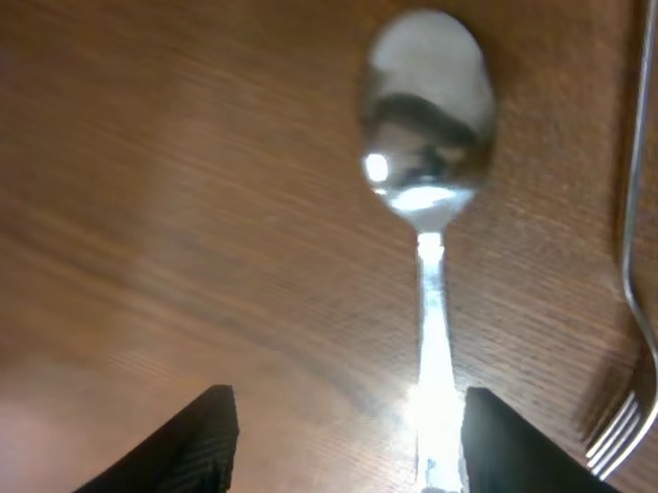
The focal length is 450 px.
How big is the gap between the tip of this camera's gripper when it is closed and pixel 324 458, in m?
0.11

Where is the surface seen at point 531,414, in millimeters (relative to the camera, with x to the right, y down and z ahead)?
(78, 65, 169)

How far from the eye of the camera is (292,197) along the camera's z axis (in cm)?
16.4

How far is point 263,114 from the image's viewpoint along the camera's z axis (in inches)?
6.19

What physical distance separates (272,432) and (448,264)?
107 millimetres

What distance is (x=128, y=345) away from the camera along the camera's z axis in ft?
0.64

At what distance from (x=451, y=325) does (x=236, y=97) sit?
11.4 centimetres

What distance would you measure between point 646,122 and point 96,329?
0.733ft

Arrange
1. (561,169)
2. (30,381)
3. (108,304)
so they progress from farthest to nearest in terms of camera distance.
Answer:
(30,381), (108,304), (561,169)

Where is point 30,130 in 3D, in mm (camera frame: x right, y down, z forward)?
(-117, -45, 177)

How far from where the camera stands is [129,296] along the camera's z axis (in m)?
0.19

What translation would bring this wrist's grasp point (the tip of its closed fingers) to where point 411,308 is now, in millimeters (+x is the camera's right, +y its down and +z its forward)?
(28, -11, 72)

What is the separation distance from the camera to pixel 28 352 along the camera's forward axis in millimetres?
209

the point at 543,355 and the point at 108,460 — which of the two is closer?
the point at 543,355

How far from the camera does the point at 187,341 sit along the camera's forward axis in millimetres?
190

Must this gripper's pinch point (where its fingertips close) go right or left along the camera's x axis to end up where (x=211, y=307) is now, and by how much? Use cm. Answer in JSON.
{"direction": "left", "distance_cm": 5.1}

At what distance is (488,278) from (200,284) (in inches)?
4.38

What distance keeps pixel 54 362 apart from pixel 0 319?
0.03 metres

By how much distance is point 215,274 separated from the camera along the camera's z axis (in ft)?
0.58

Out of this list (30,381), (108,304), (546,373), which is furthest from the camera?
(30,381)

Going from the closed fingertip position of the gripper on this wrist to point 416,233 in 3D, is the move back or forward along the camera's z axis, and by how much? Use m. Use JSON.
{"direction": "forward", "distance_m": 0.063}

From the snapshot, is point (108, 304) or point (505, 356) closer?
point (505, 356)

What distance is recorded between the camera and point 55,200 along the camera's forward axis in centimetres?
18.3

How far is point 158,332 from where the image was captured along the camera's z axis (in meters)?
0.19

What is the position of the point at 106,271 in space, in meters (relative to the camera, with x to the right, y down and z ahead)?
(-0.093, 0.011, 0.188)

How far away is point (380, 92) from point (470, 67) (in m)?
0.03
